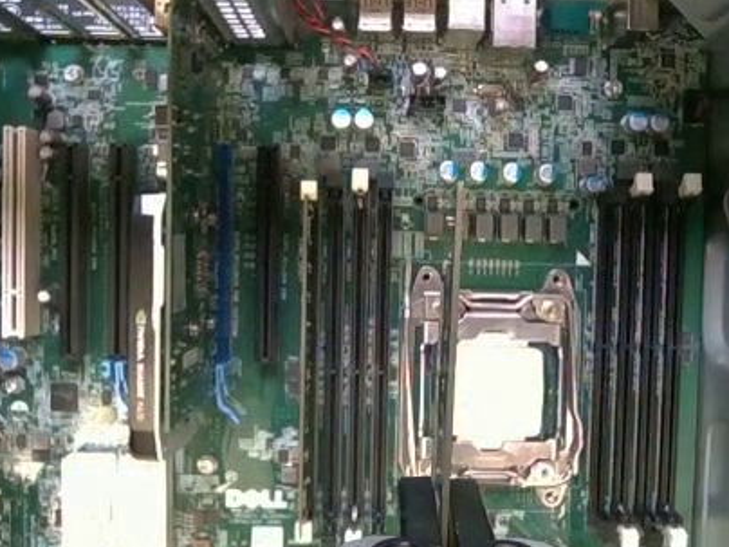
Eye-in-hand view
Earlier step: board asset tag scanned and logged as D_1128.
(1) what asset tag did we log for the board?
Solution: D_1128
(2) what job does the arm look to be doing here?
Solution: Probably installing a memory module
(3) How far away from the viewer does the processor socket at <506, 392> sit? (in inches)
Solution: 11.7 in
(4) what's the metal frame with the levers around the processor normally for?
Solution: It clamps the processor down firmly in its socket.
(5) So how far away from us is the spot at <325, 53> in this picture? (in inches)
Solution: 11.9 in
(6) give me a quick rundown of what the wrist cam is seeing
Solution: Top-down view of a green computer motherboard, with a processor in a metal retention frame and banks of long dark slots on both sides of it. Expansion slots and an upright card are on the left, and rear port connectors run along the top. Dark gripper fingers come in from the bottom with a thin, upright strip between them.
